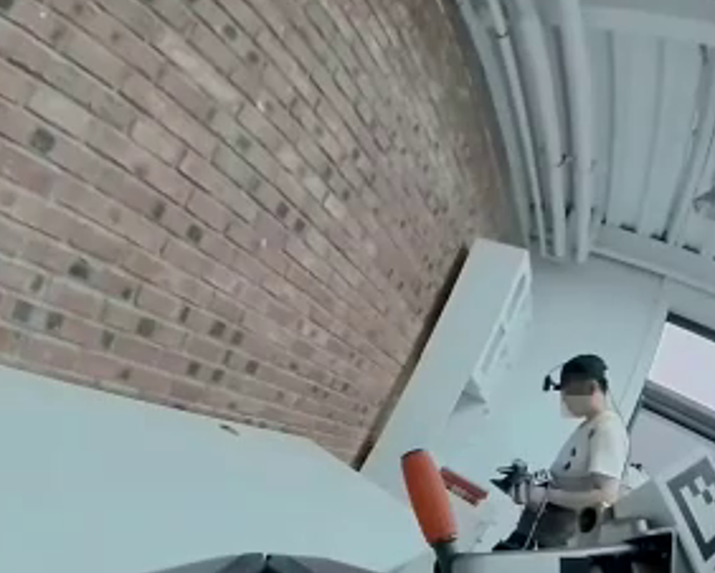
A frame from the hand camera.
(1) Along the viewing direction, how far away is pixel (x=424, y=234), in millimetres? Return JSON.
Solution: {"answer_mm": 1695}
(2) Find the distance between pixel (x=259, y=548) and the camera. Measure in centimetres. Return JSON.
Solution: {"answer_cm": 44.0}
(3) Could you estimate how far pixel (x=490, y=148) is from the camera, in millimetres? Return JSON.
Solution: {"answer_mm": 2088}
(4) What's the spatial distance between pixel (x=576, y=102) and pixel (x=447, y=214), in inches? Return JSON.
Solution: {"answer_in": 32.4}
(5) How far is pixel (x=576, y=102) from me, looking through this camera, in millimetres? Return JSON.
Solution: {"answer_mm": 1734}
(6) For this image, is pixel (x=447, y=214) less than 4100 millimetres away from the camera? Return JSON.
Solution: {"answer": true}
